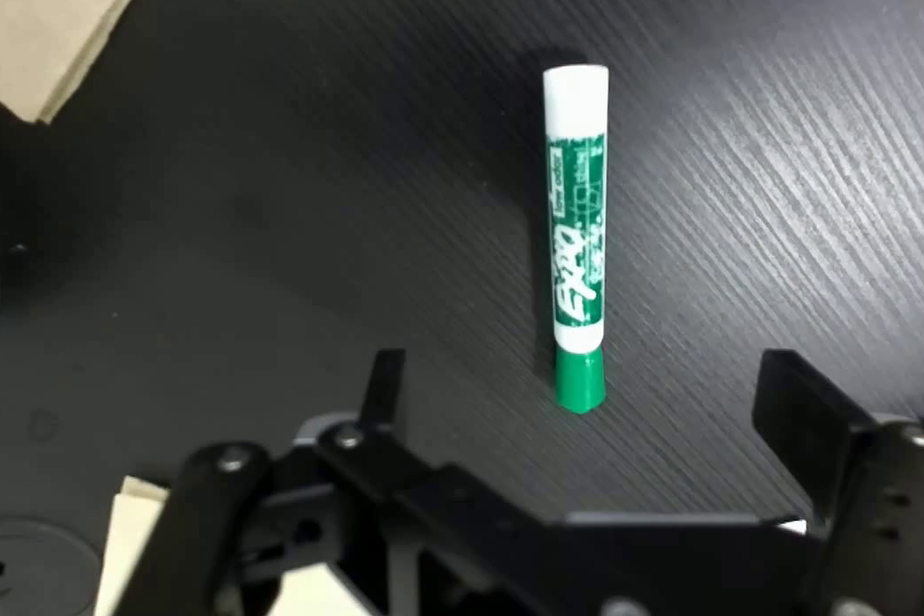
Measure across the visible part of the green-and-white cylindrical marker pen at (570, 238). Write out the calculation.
True span ≈ 1.7 cm
Endpoints: (550, 238), (605, 238)
Span in pixels = 605 - 550 = 55 px
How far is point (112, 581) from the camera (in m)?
0.29
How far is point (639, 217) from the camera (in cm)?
21.6
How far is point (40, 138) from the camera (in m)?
0.20
